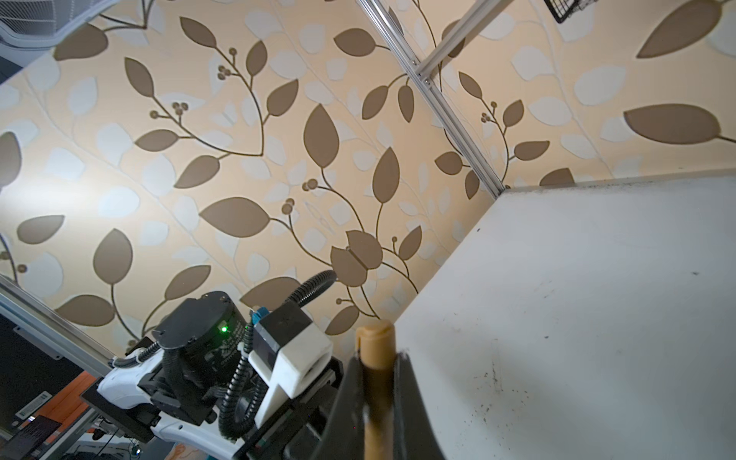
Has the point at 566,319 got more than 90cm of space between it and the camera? No
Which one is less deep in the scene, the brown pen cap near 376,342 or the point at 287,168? brown pen cap near 376,342
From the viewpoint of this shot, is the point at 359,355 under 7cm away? No
